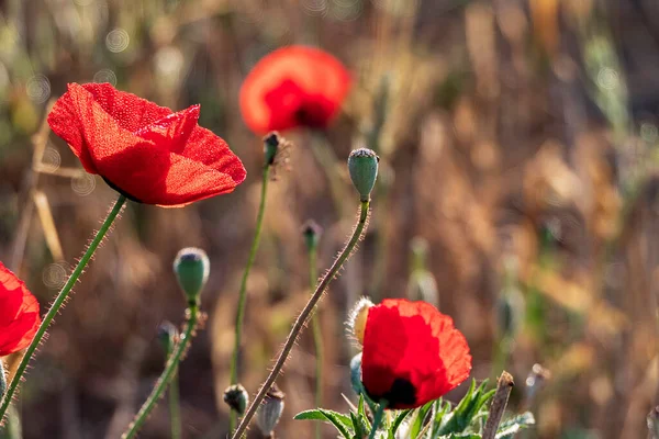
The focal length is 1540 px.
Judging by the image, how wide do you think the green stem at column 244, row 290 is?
0.002 meters

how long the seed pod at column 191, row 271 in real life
0.019 meters

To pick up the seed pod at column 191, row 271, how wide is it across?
0.012 meters

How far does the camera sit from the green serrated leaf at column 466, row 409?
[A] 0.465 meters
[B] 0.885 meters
A

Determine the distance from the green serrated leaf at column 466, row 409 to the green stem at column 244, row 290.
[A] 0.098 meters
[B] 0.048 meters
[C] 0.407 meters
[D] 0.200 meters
A

